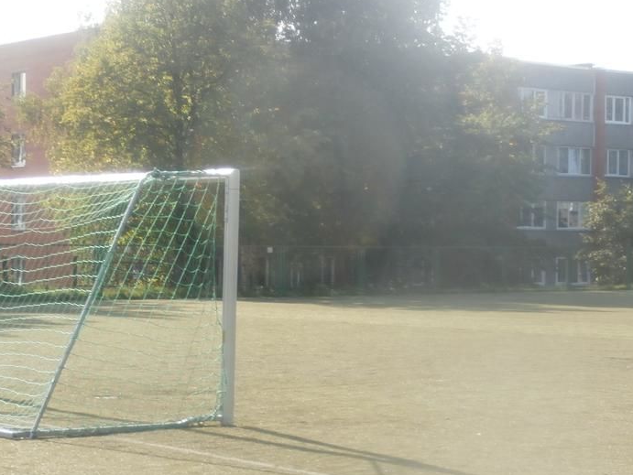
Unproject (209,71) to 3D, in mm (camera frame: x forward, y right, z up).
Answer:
(40928, -3330, 5142)

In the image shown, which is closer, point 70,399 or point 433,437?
point 433,437

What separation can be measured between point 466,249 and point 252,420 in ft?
129

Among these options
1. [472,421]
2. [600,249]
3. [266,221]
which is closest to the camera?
[472,421]

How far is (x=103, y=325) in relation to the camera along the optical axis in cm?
2306

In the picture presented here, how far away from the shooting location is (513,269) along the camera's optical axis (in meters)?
50.8

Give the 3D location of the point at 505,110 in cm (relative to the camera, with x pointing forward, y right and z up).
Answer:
(5257, 753, 507)

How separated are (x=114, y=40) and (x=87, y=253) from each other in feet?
82.5

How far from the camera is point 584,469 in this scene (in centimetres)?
833

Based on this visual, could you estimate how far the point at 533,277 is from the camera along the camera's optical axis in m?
51.6

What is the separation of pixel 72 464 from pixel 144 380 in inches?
223

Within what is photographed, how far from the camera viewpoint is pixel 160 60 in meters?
40.4

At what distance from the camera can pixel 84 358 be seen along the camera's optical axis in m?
16.4

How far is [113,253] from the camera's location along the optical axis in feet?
33.7

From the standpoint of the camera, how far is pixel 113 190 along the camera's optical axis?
40.3 feet

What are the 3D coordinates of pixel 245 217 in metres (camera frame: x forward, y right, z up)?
(43.19, -2.35, 0.66)

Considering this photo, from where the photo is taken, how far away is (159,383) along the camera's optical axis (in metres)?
13.6

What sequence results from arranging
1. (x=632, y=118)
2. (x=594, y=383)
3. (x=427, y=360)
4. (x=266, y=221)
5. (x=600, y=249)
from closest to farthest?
(x=594, y=383) → (x=427, y=360) → (x=266, y=221) → (x=600, y=249) → (x=632, y=118)

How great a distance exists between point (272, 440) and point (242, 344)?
32.1 feet

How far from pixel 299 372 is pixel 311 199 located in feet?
98.1

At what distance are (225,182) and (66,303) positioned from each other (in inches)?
342

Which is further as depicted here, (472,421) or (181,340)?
(181,340)

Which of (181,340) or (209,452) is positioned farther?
(181,340)
